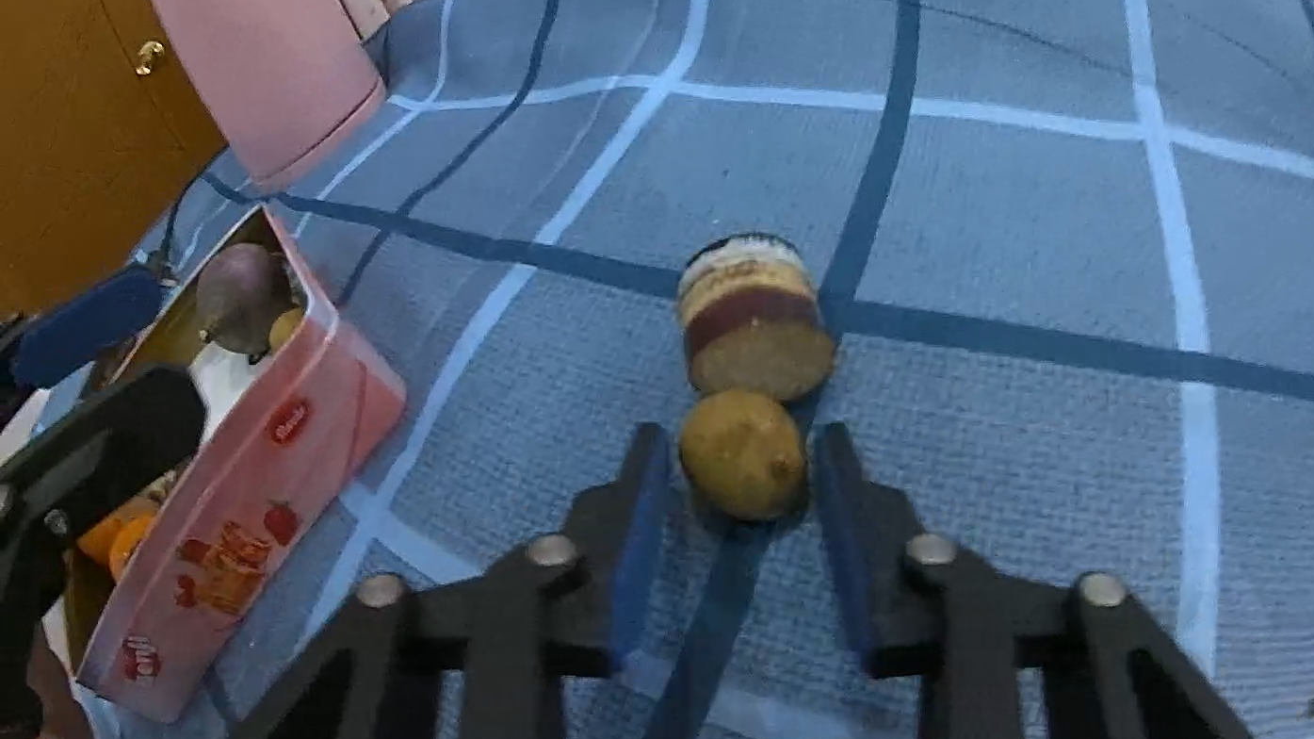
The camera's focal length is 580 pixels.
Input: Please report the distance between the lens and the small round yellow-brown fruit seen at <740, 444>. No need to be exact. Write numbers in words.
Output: One hundred twelve millimetres
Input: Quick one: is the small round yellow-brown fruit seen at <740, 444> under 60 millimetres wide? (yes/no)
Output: Yes
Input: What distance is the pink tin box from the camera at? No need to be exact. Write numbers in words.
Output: One hundred thirty-eight millimetres
